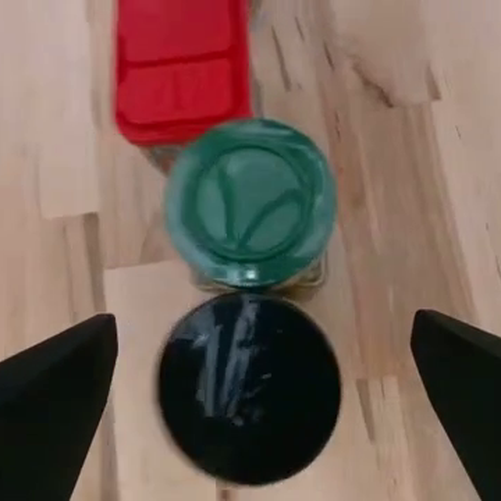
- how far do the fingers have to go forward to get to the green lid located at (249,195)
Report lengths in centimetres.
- It's 1.7 centimetres.
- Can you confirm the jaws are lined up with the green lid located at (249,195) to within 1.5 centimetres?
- No
